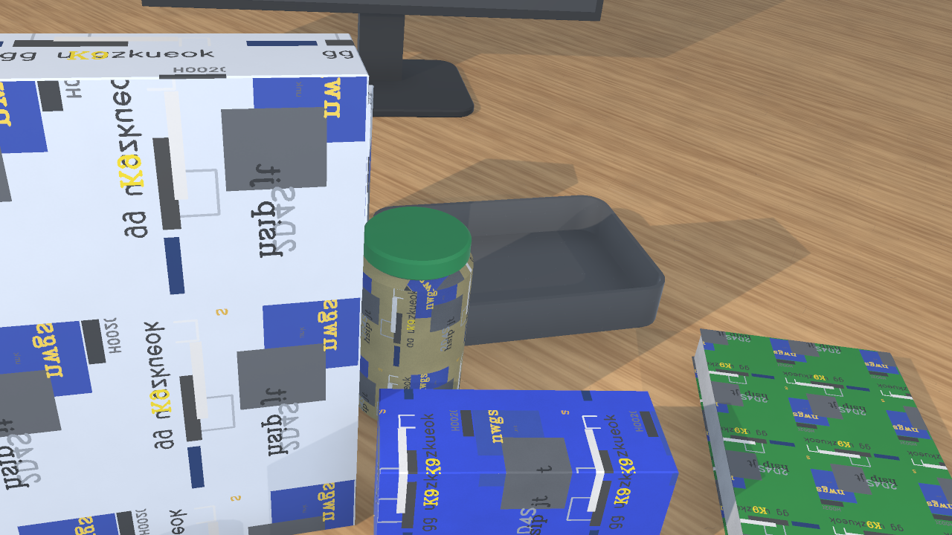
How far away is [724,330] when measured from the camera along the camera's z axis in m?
0.77

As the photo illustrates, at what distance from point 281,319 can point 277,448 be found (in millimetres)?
91

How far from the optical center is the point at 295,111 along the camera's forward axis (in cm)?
39.5

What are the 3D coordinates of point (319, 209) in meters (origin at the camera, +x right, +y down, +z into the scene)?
(-0.075, -0.028, 0.425)

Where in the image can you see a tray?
(552, 265)

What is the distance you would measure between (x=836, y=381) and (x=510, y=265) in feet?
0.96

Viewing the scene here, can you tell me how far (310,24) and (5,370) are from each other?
979mm

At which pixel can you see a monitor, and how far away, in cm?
(385, 42), 111.2 cm

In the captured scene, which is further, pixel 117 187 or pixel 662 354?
pixel 662 354

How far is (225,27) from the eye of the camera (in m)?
1.27

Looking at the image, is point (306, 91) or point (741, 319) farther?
point (741, 319)

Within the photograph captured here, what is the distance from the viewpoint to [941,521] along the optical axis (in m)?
0.57

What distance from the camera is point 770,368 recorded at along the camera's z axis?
0.68 meters

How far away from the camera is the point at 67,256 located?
0.40 m

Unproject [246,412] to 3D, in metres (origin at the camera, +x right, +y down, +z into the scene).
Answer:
(-0.124, 0.078, 0.482)

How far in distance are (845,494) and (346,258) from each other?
14.40 inches

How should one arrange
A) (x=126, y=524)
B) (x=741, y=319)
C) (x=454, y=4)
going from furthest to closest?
(x=454, y=4)
(x=741, y=319)
(x=126, y=524)

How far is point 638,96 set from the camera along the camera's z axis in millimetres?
1206

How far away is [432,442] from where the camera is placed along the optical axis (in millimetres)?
490
